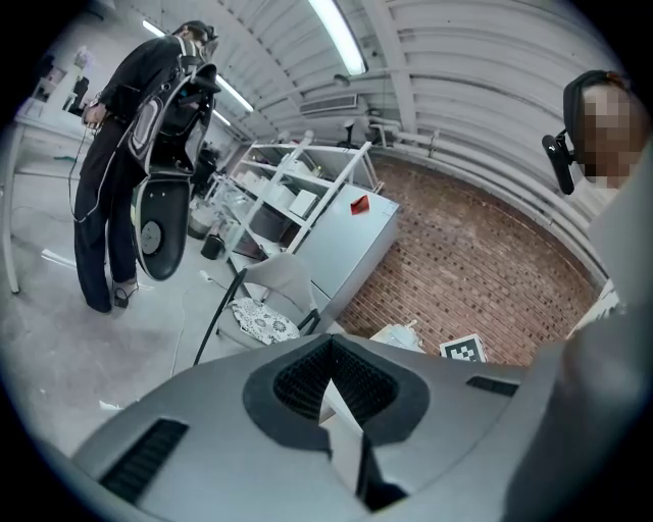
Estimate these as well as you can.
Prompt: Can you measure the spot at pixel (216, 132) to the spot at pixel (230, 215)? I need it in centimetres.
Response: Around 456.1 centimetres.

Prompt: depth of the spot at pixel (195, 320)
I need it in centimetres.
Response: Around 87.7 centimetres.

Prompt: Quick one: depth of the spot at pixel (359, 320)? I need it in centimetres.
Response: Around 153.9 centimetres.

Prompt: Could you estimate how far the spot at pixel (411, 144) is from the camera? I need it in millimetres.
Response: Around 1581 millimetres.

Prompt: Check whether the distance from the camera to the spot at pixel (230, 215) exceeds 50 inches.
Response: Yep.

